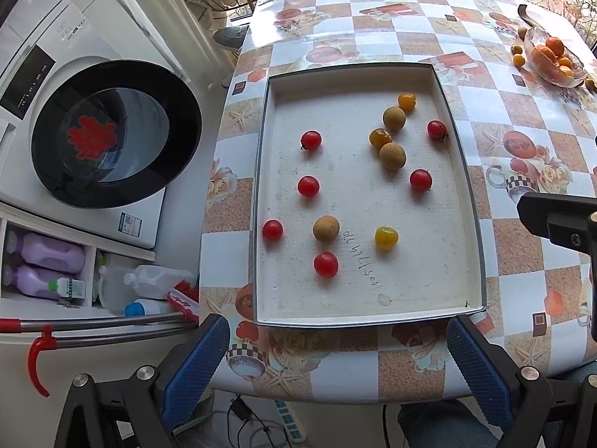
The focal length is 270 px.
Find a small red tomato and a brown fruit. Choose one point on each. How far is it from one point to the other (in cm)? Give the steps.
Small red tomato: pixel (324, 263), depth ~ 24.3 cm
Brown fruit: pixel (391, 153), depth ~ 25.1 cm
Offset across the image ~ 12.5 cm
Depth offset = 25.1 - 24.3 = 0.8 cm
Straight-line distance = sqrt(offset across the image**2 + depth offset**2) = sqrt(12.5**2 + 0.8**2) = 12.5 cm
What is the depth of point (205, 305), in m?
0.269
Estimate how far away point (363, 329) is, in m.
0.243
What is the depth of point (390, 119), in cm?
26.6
